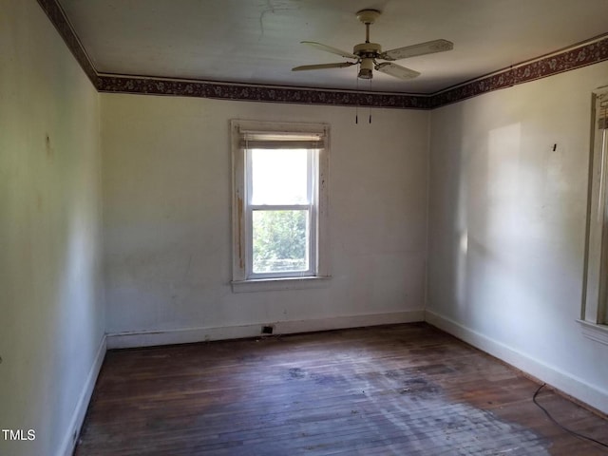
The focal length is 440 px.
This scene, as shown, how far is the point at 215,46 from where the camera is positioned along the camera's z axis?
3152 millimetres

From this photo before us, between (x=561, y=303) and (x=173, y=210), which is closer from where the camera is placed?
(x=561, y=303)

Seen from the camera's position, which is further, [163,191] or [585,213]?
[163,191]

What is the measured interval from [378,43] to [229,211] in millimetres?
2106

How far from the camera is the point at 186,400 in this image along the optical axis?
3166mm

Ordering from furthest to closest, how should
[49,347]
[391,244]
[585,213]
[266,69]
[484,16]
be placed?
1. [391,244]
2. [266,69]
3. [585,213]
4. [484,16]
5. [49,347]

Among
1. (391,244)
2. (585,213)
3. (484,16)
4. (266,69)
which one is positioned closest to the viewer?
(484,16)

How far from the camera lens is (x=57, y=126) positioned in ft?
7.79

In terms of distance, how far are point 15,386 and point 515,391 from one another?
3203mm

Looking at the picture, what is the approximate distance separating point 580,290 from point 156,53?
3566mm

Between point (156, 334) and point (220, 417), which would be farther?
point (156, 334)

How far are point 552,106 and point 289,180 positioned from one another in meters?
2.40

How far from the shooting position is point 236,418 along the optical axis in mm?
2924

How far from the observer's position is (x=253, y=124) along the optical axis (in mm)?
4340

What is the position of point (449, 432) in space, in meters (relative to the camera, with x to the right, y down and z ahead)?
(0.91, 1.28, 2.77)

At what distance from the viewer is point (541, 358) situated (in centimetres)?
350

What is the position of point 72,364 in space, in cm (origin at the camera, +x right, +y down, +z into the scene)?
(-138, 81, 264)

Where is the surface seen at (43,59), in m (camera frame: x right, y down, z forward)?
(-1.24, -0.80, 2.11)

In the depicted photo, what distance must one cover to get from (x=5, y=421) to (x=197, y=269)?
9.21 feet

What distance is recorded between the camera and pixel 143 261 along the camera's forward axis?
165 inches

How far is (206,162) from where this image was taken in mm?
4270

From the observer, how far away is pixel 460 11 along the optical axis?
2.54m

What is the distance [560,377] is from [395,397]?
1269mm
